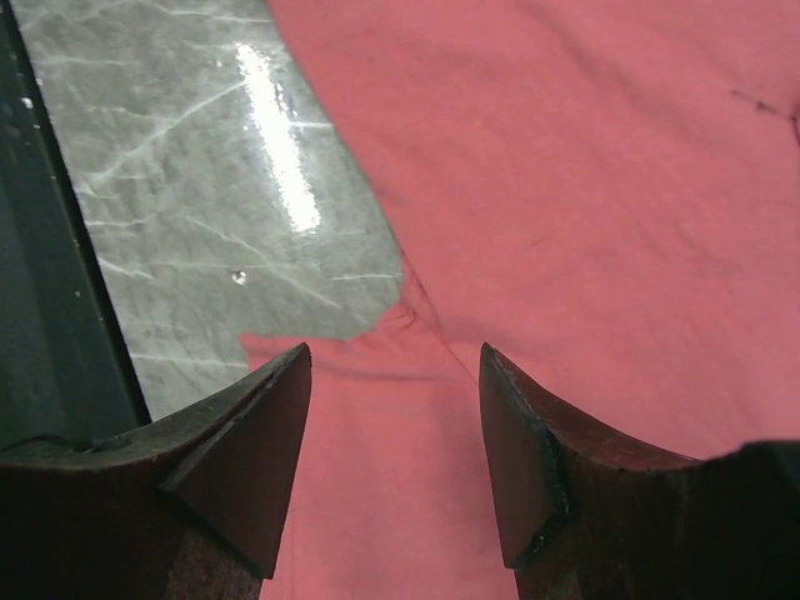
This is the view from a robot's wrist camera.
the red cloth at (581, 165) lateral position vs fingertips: Right by 86 millimeters.
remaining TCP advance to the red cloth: 117 millimeters.
